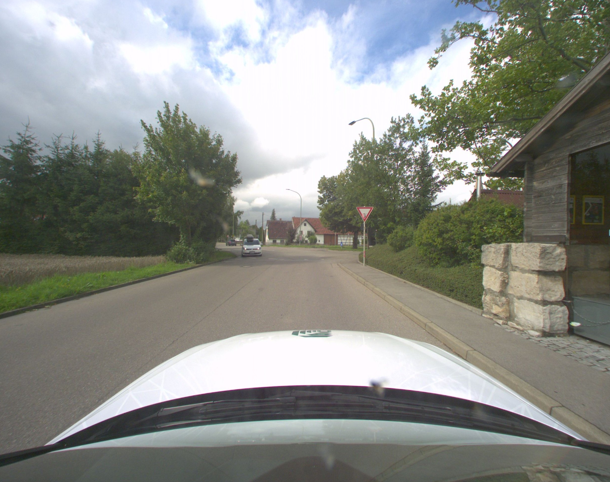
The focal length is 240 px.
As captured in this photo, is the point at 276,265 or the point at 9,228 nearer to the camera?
the point at 276,265

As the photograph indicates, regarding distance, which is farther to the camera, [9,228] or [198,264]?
[9,228]

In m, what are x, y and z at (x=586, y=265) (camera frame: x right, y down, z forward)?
(4.70, 0.40, 3.96)

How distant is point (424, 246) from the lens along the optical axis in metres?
6.97

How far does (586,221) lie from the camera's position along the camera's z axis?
3933 mm

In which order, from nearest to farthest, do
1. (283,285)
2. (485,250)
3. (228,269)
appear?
(485,250) → (283,285) → (228,269)

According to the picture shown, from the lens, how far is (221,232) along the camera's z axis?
2413 centimetres

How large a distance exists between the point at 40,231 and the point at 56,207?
1898mm

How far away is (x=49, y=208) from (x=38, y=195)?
1.02m

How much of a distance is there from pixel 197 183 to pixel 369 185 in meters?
9.68

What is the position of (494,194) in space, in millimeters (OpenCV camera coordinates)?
(5392, -1309, 6759)

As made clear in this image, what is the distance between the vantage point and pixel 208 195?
1536 cm

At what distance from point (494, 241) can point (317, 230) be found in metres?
64.1

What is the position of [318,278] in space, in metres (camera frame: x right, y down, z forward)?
(0.53, 1.42, 9.23)

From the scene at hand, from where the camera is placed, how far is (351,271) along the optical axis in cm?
1048

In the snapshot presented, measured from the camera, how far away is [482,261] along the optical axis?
4.27 meters

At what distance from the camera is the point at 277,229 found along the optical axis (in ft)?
222

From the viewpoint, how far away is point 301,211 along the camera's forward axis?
44653 millimetres

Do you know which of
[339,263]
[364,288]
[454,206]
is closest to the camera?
[454,206]

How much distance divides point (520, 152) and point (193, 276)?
35.9 feet

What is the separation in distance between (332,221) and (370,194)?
668 inches

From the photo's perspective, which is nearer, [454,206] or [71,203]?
[454,206]

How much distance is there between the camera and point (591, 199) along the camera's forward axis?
12.8 ft
